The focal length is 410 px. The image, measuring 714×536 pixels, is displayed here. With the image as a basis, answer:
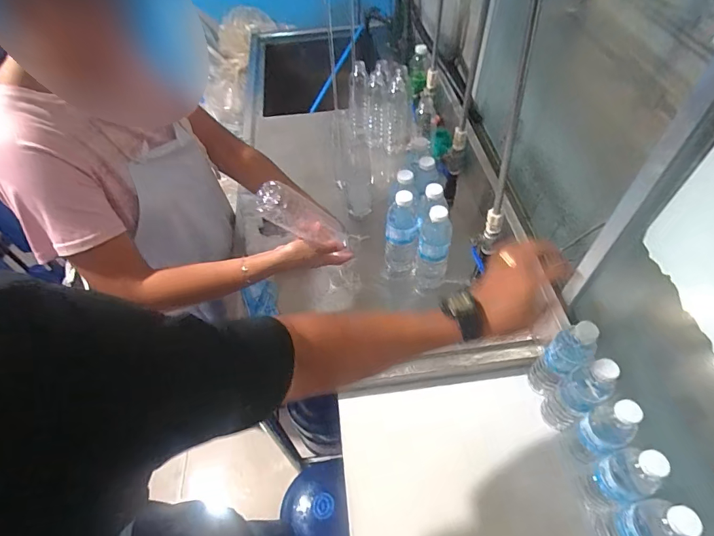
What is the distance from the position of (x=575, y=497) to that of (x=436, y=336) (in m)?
0.397

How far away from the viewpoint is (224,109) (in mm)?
1667

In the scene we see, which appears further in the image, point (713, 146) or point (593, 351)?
point (593, 351)

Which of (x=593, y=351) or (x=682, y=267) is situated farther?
(x=593, y=351)

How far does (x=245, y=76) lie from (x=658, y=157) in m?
1.482

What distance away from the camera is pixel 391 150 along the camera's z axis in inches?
44.93

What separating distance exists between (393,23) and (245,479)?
66.77 inches

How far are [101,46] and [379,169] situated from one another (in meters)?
0.716

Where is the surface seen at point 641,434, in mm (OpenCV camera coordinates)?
(395, 230, 567)

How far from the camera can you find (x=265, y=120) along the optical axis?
4.046 ft

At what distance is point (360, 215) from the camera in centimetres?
100.8

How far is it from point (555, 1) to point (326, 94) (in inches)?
32.39

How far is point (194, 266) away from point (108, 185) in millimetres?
179

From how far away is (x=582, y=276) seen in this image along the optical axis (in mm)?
671

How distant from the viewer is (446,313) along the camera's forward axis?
0.541m

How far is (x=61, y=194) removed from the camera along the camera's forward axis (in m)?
0.577

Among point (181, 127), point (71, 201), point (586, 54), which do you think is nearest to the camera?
point (71, 201)

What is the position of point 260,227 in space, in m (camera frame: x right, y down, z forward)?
(-0.231, -0.098, 0.975)

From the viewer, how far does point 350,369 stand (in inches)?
18.79

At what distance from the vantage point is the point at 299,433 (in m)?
1.356

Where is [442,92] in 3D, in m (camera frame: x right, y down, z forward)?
(0.226, -0.467, 1.079)

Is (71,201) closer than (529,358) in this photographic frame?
Yes

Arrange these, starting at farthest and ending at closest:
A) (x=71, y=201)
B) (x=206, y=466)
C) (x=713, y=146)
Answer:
(x=206, y=466)
(x=71, y=201)
(x=713, y=146)
